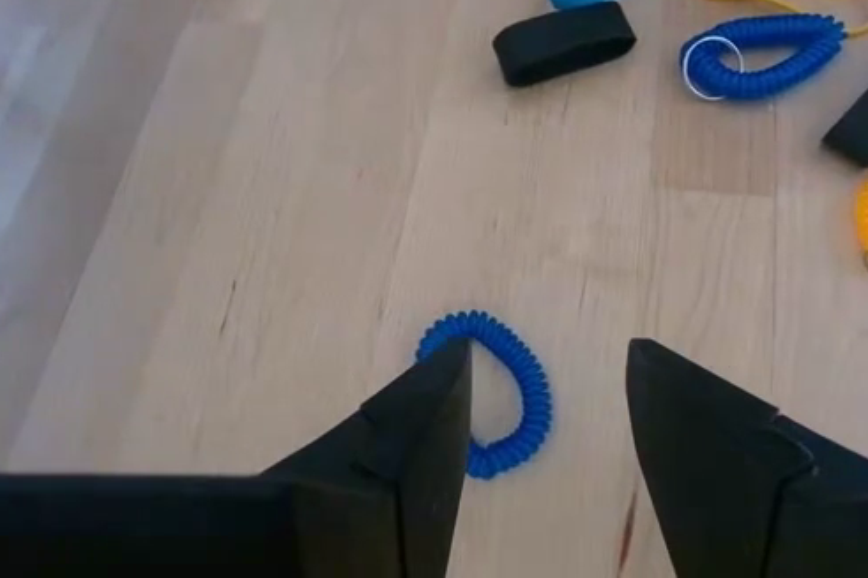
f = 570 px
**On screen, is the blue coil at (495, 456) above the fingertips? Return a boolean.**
False.

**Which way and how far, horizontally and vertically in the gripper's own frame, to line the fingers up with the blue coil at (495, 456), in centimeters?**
Left: 1.0 cm, down: 7.0 cm.

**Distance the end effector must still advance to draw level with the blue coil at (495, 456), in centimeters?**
About 6.2 cm.

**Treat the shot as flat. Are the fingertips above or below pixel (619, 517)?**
Above.

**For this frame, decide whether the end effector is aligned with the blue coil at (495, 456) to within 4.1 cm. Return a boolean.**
False

